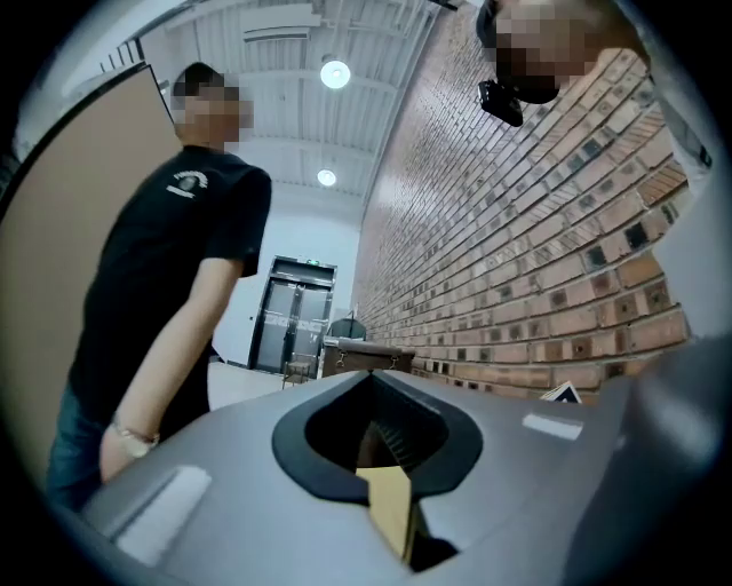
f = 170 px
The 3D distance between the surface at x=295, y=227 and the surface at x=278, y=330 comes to 289 centimetres.
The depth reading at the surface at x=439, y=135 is 94 centimetres.
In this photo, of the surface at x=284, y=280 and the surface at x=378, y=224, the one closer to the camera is the surface at x=378, y=224.
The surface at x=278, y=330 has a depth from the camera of 389 centimetres.
